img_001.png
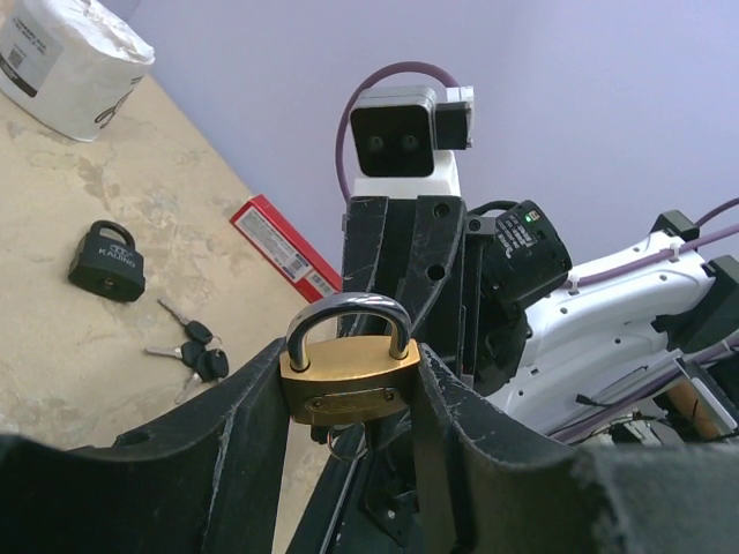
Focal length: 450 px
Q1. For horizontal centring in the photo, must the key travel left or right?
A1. Right

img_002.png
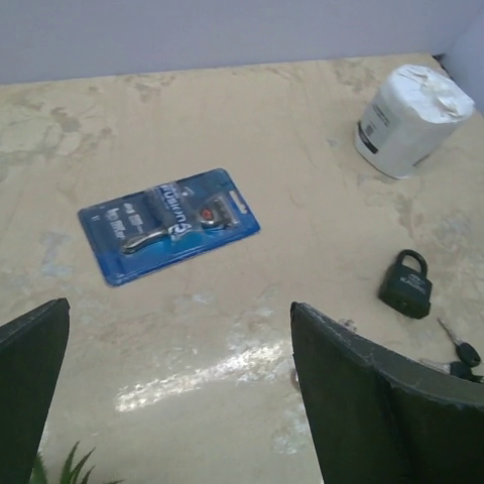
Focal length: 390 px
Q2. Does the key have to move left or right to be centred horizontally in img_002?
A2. Left

